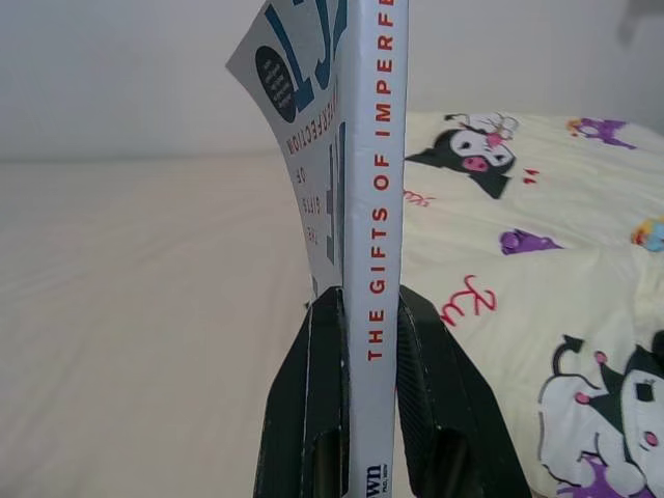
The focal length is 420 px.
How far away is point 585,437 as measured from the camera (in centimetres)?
34.0

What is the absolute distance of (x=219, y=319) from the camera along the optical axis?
0.573 m

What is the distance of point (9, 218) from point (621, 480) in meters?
1.058

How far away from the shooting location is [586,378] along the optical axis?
363 mm

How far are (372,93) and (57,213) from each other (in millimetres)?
954

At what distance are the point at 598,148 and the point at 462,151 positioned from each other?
0.241 m

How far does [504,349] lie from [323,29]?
0.365 metres

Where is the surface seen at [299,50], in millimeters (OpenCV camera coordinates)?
(-12, -64, 138)

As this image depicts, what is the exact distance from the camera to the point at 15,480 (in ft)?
1.396

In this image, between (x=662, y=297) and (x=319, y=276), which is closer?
(x=319, y=276)

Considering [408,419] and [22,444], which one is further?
[22,444]

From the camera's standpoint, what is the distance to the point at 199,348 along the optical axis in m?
0.536

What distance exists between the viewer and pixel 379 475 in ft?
0.302

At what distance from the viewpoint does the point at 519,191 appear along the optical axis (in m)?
0.691

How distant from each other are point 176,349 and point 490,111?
770 mm

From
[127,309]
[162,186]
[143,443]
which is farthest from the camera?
[162,186]

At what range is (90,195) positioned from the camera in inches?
34.63

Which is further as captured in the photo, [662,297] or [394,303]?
[662,297]

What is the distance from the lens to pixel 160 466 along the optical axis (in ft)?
1.388

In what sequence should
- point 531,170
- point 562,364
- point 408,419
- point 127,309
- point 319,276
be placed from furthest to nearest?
point 531,170
point 127,309
point 562,364
point 319,276
point 408,419

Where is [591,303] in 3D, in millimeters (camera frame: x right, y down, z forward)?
(258, 59, 417)

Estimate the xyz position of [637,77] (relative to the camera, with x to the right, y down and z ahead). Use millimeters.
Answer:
(628, -346, 861)

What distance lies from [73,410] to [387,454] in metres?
0.521
